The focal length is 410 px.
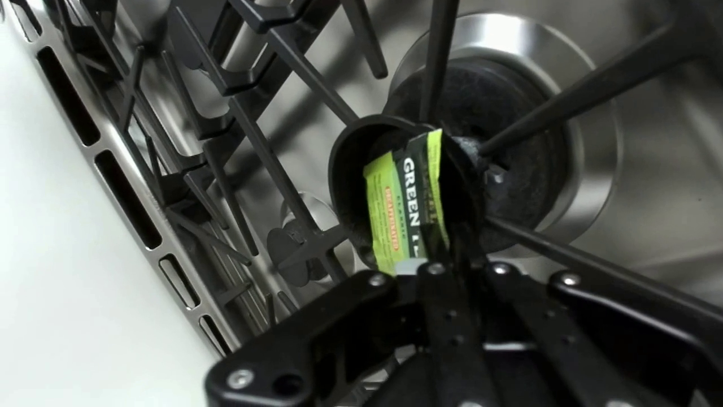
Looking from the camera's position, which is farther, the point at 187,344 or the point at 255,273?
the point at 187,344

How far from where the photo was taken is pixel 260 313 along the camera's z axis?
49.1 centimetres

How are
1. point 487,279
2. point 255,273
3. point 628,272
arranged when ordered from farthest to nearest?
1. point 255,273
2. point 628,272
3. point 487,279

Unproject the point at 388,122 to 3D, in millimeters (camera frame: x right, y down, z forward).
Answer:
(11, -37, 185)

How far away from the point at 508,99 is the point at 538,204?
0.184 ft

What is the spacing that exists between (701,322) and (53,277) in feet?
1.963

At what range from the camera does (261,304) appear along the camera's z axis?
48.3cm

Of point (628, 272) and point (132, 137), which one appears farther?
point (132, 137)

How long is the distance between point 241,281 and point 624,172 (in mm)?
406

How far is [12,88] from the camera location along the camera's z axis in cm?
52.8

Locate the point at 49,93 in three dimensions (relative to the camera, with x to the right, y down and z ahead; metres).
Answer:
(-0.394, -0.140, 0.520)

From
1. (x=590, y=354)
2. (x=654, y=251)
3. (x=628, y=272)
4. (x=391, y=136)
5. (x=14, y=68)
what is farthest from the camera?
(x=14, y=68)

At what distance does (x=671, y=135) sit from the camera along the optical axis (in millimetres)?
199

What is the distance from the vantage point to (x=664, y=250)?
0.218 m

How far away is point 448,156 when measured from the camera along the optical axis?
172 millimetres

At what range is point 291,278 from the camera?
1.396 feet

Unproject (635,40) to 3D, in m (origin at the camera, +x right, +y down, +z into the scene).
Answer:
(0.125, -0.076, 0.191)

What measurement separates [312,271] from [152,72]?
306mm

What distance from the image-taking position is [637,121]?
0.206m

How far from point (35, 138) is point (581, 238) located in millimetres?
620

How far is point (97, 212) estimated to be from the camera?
0.536m

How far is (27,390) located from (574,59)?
0.592 meters

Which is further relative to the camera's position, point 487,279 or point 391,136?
point 391,136
